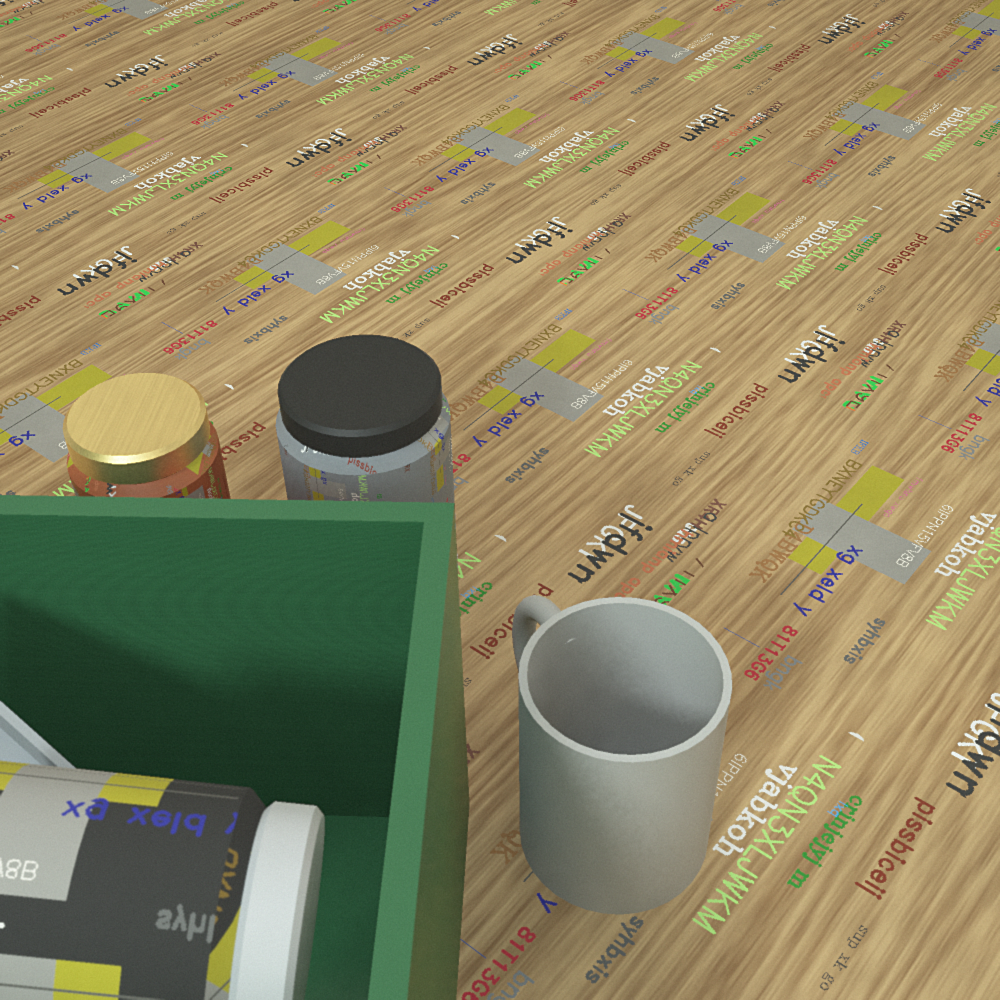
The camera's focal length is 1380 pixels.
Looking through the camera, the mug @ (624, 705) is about 22.0 inches away.
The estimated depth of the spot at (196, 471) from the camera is 21.8 inches.
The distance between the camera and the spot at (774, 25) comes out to 43.7 inches.
